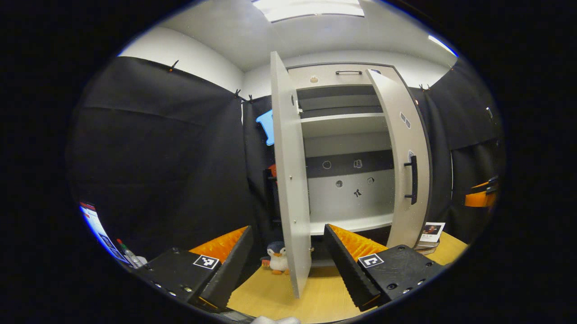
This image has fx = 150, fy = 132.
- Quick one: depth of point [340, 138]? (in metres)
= 0.744
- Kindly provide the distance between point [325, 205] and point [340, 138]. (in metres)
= 0.424
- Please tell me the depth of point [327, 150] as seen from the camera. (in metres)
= 0.757
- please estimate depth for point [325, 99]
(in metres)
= 0.597
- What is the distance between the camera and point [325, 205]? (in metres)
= 0.758
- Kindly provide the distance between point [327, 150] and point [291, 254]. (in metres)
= 0.625
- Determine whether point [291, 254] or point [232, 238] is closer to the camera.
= point [232, 238]
